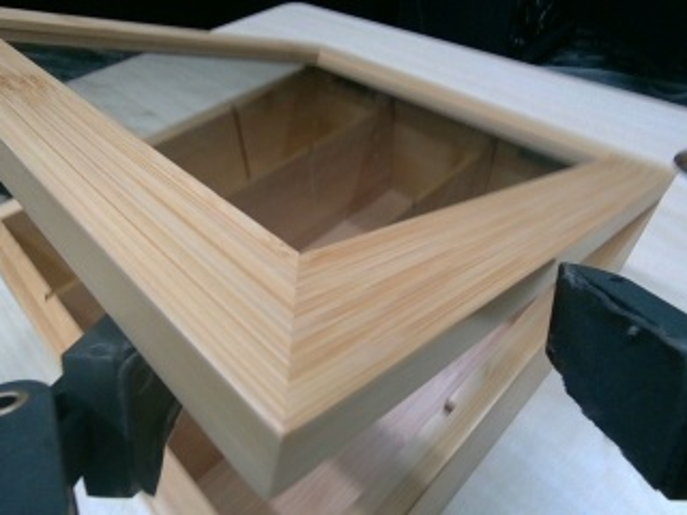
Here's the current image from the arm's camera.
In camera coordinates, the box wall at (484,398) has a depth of 5.8 inches.
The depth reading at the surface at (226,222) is 3.3 inches.
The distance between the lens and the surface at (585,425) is 8.4 inches.
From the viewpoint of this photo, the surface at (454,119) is 10.1 inches away.
